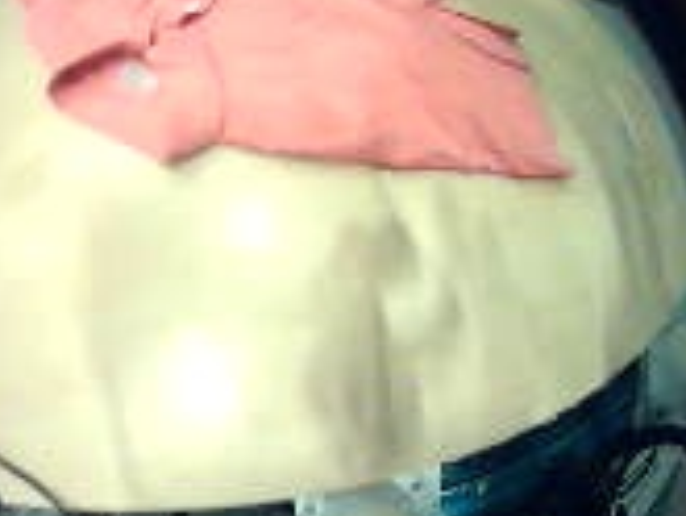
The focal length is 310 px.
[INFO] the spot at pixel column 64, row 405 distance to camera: 17.7 cm
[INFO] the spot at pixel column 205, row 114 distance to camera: 21.0 cm
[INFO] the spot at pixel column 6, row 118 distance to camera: 20.2 cm
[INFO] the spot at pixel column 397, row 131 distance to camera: 22.8 cm
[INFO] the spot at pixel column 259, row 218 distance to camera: 22.4 cm
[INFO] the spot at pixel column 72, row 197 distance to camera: 20.4 cm
